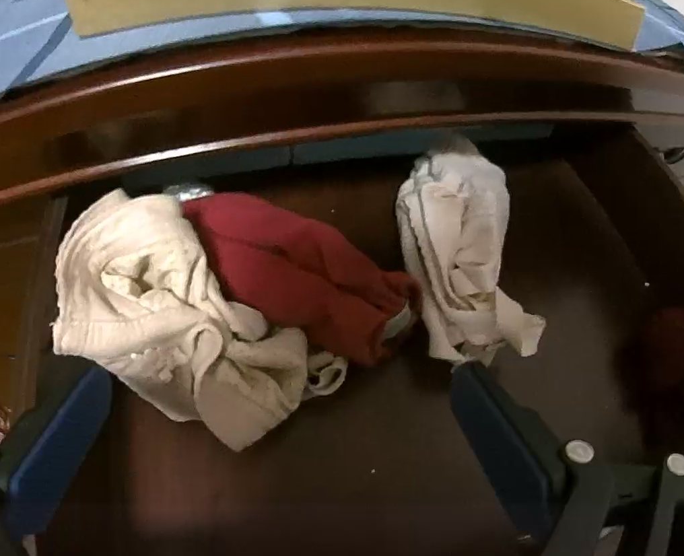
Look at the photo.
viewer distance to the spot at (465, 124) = 200 millimeters
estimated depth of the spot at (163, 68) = 123 millimeters
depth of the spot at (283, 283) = 200 millimeters
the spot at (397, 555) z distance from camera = 168 millimeters
